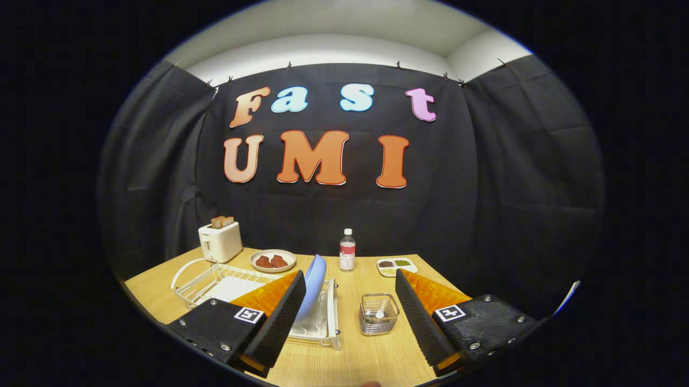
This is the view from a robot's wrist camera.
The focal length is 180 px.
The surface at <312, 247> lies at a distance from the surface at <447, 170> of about 815 mm.
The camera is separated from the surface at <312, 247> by 839 mm.
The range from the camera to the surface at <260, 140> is 811 mm.
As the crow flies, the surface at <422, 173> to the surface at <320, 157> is 507 mm.
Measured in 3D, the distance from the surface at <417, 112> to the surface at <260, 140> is 862 mm.
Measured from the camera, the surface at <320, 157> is 808 mm away.
